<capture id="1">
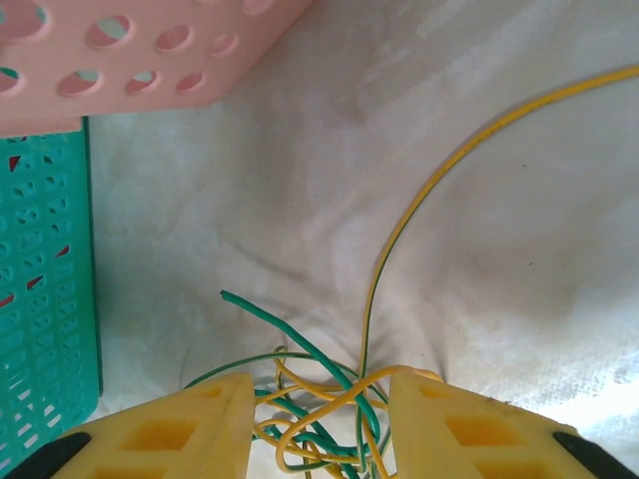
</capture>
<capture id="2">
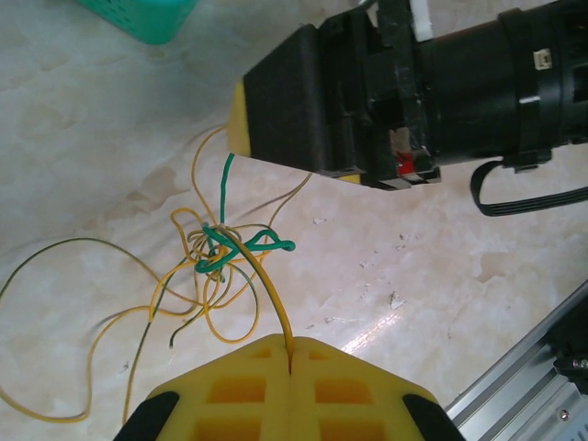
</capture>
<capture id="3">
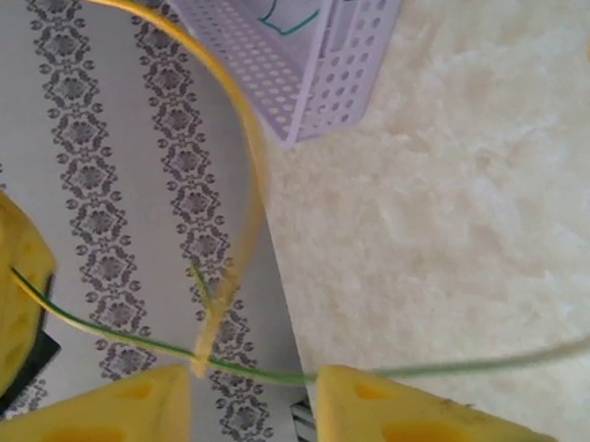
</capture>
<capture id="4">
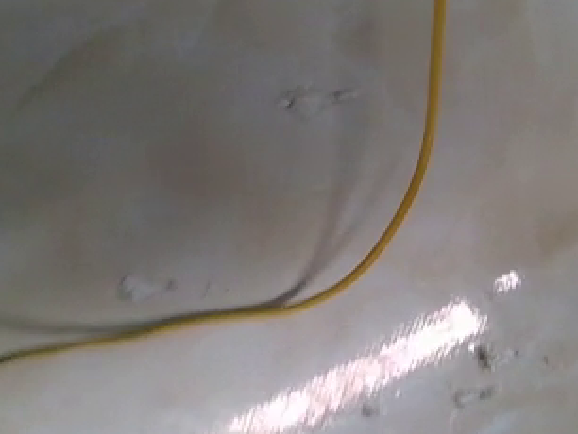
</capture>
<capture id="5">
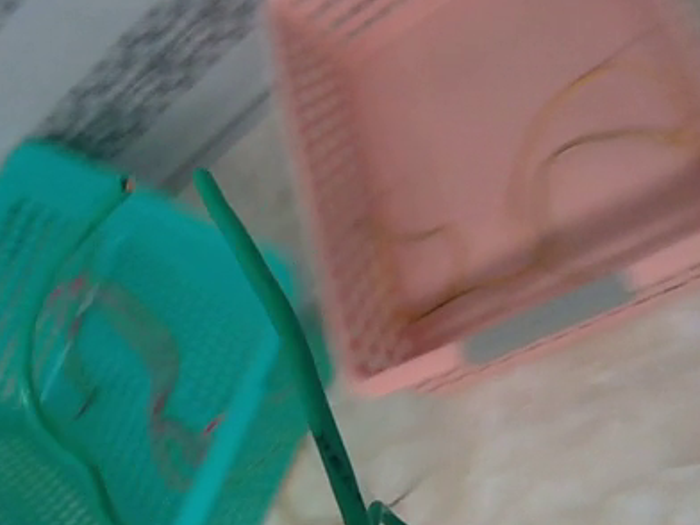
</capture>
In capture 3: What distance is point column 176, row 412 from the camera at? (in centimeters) Approx. 8.2 centimeters
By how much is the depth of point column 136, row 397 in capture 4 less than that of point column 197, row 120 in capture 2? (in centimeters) 12.9 centimeters
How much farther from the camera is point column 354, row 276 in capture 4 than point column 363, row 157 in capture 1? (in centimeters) 5.0 centimeters
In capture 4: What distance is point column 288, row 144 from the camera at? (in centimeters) Approx. 15.5 centimeters
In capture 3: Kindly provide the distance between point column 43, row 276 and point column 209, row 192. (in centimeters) Approx. 60.4 centimeters
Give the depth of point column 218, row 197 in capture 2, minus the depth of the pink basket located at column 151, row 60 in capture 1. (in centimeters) 19.8 centimeters
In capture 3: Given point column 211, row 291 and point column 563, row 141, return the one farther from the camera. Point column 211, row 291
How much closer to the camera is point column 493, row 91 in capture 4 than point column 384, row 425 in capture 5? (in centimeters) 26.1 centimeters
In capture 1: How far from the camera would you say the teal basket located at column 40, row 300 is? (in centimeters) Approx. 16.9 centimeters
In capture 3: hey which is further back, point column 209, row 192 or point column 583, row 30 Point column 209, row 192
